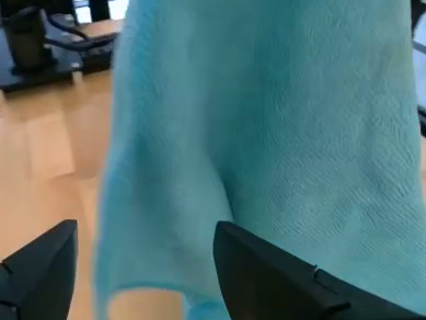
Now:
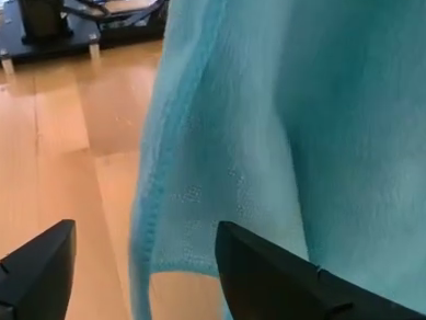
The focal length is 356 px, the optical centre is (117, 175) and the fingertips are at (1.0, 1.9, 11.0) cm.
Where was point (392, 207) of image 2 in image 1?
[302, 228]
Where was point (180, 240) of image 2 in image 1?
[139, 261]
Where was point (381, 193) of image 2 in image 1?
[293, 216]
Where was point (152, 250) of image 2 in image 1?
[113, 271]
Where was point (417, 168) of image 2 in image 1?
[319, 194]
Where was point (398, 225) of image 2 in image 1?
[307, 242]
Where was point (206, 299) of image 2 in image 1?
[166, 312]
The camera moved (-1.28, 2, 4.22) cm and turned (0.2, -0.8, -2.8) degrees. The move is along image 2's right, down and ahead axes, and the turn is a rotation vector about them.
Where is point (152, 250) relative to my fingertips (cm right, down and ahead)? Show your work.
Same point in image 1: (113, 271)
Lens distortion: small
Corrected for the turn = (113, 271) rotated by (-0.2, 0.8, 2.8) degrees = (113, 272)
Parallax in x = 113 - 152 = -39 px
Pixels from centre = 113 - 117 = -4 px
Depth = (focal length * move right - pixels from centre * move ahead) / parallax = (356 * (-1.28) - (-4) * 4.22) / (-39) = (-455.68 - (-16.88)) / (-39) = -438.8 / (-39) = 11.3 cm
Right of the camera = (x - centre x) * depth / focal length = (152 - 117) * 11.3 / 356 = 1.1 cm
Down from the camera = (y - centre y) * depth / focal length = (250 - 175) * 11.3 / 356 = 2.4 cm
From the fingertips = (right, down, depth) - fingertips = (1.1, 2.4, 11.3) - (1.0, 1.9, 11.0) = (0.1, 0.5, 0.3) cm
Would closing now pinch that exact spot? yes
